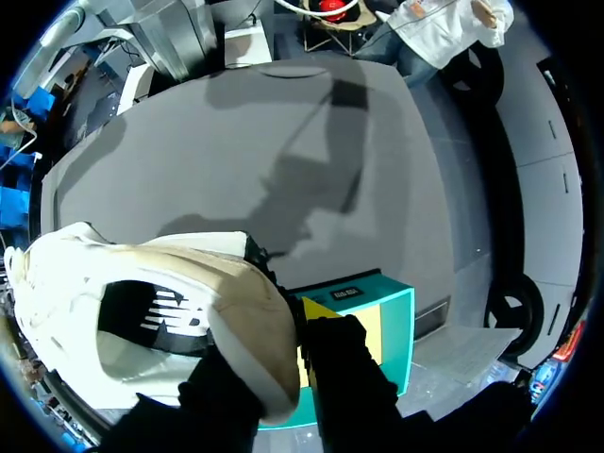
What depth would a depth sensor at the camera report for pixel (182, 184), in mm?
407
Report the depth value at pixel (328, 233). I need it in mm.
430
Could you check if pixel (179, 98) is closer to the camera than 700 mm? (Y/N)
Y
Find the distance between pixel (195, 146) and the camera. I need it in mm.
411
